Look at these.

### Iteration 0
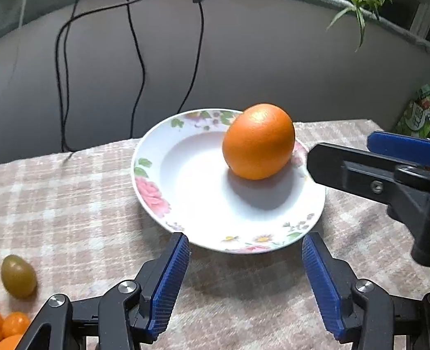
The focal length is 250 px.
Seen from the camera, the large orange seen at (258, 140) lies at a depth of twenty-one centimetres.
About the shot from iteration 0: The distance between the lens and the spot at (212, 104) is forty-four centimetres.
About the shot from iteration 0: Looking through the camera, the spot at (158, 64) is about thirty-six centimetres away.

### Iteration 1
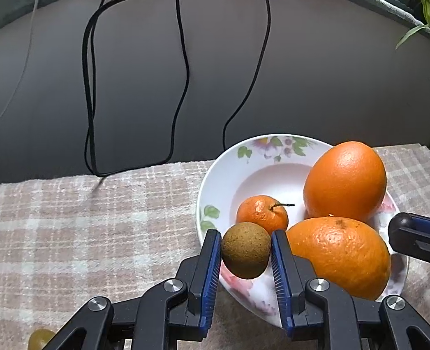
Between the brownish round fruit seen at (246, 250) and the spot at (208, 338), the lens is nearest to the brownish round fruit seen at (246, 250).
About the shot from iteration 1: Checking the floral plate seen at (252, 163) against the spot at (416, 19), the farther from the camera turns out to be the spot at (416, 19).

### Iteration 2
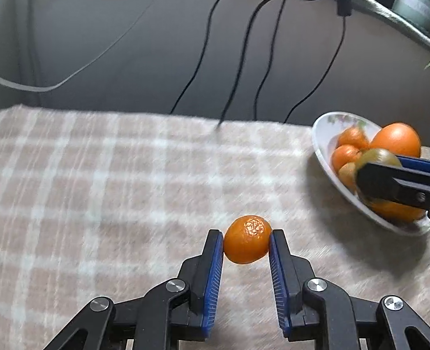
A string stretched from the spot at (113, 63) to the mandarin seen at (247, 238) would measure thirty-four centimetres.
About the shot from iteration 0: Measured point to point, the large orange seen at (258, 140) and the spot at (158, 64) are twenty-four centimetres apart.
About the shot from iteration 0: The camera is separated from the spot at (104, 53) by thirty-two centimetres.
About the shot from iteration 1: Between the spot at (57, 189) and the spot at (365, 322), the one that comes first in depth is the spot at (365, 322).
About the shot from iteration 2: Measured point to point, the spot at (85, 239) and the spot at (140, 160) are eight centimetres apart.
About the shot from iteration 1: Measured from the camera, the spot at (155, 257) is seventeen centimetres away.
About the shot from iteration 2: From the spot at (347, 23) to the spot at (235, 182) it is thirty-three centimetres.
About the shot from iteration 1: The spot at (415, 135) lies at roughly fifty-three centimetres from the camera.
